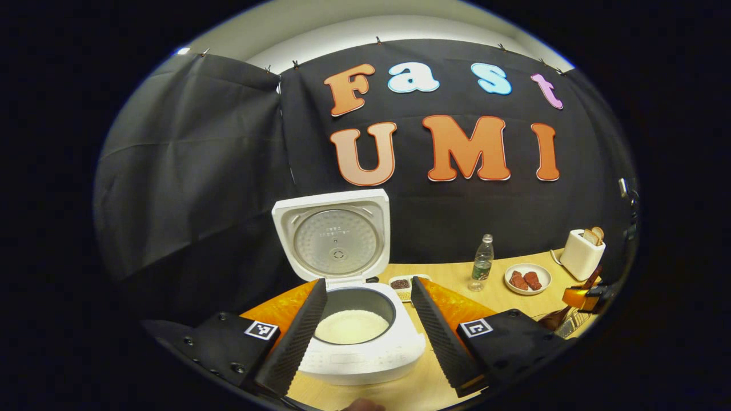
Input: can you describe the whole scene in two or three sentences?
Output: it's a fisheye view past two gripper fingers toward a light wooden table with an open white rice cooker in the middle. a plastic bottle, a plate of dark reddish-brown food and a white toaster with bread in it sit off to the right. behind it all hangs a black curtain with big letters spelling "fast umi".
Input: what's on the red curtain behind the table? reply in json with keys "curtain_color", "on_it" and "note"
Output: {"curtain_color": "black", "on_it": "big colorful letters", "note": "the curtain is black, not red"}
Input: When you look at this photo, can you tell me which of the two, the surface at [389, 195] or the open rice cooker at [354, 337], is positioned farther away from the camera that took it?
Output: the surface at [389, 195]
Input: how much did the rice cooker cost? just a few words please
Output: can't tell from the photo
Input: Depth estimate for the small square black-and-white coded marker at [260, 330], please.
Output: 5.6cm
